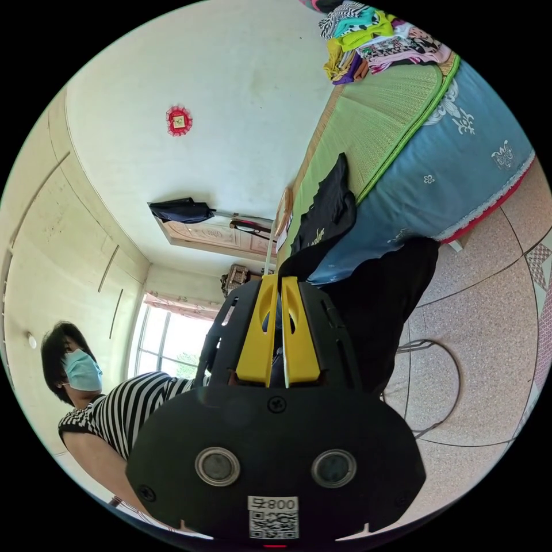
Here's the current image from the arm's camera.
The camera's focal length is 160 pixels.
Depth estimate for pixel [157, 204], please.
Pixel [157, 204] sits about 5.3 ft away.

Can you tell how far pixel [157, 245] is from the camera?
Roughly 8.5 ft from the viewpoint.

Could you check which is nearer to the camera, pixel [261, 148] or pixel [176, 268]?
Should be pixel [261, 148].

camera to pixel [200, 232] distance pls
7.4 ft or so.

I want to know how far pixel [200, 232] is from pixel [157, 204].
Straight line: 2.5 ft.

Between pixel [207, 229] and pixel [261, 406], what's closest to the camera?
Pixel [261, 406] is the nearer one.

